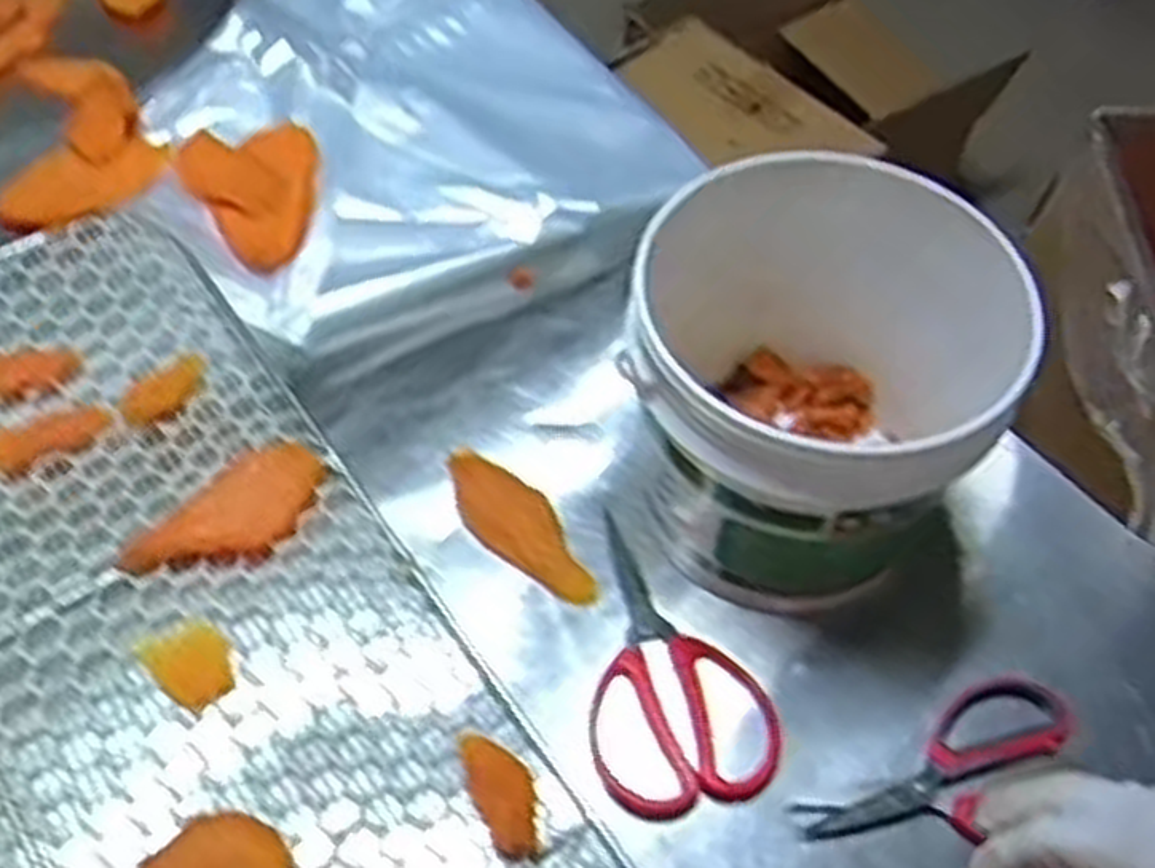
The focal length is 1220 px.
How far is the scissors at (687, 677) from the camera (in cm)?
66.9
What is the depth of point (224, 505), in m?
0.685
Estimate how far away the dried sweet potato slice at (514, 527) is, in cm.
72.0
